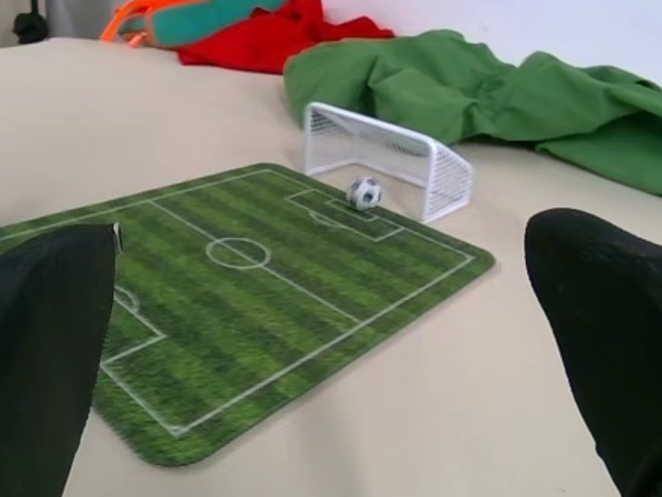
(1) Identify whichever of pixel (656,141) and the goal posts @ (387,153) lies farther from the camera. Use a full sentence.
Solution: Between pixel (656,141) and the goal posts @ (387,153), the more distant from the lens is pixel (656,141).
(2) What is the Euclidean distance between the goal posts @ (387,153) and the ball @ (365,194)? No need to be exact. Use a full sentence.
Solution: Between the goal posts @ (387,153) and the ball @ (365,194), the distance is 2 inches.
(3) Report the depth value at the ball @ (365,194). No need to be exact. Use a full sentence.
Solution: The distance between the lens and the ball @ (365,194) is 16 inches.
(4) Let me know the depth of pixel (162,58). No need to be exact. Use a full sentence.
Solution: From the lens, pixel (162,58) is about 33 inches away.
